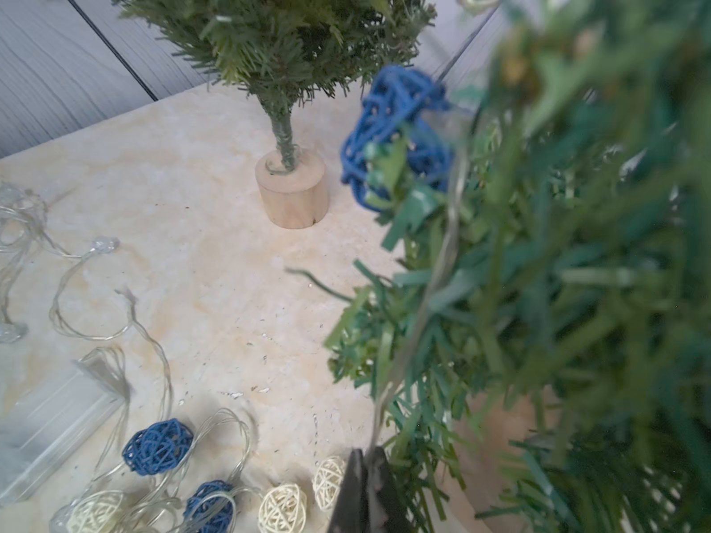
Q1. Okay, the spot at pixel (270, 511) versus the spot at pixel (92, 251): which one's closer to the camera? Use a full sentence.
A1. Comparing the spot at pixel (270, 511) with the spot at pixel (92, 251), the nearer to the camera is the spot at pixel (270, 511).

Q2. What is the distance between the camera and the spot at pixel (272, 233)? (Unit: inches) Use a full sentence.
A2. The z-distance from the camera to the spot at pixel (272, 233) is 13.4 inches.

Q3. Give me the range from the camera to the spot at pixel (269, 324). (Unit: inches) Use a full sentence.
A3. In camera coordinates, the spot at pixel (269, 324) has a depth of 10.9 inches.

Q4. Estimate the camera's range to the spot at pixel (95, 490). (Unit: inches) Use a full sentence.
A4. The z-distance from the camera to the spot at pixel (95, 490) is 8.1 inches.

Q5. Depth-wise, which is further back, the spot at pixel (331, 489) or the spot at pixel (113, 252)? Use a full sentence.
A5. Between the spot at pixel (113, 252) and the spot at pixel (331, 489), the one that lies farther from the camera is the spot at pixel (113, 252).

